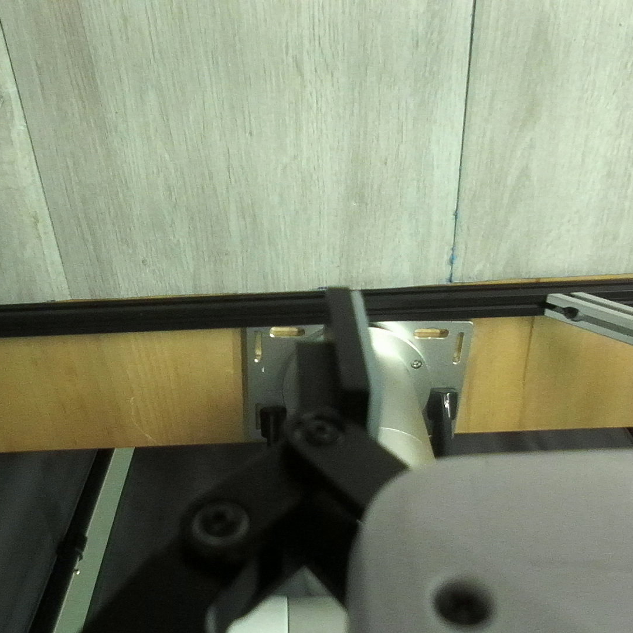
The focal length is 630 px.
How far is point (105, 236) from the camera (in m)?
0.489
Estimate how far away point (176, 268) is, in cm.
50.2
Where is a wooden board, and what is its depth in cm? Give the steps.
Pixel: (244, 122)
Edge pixels: (35, 148), (459, 148)
Span in the image = 459 - 35 = 424 px
True span: about 30.4 cm
Depth = focal length * true span / span in the image = 630 * 30.4 / 424 = 45.2 cm
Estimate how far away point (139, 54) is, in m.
0.423
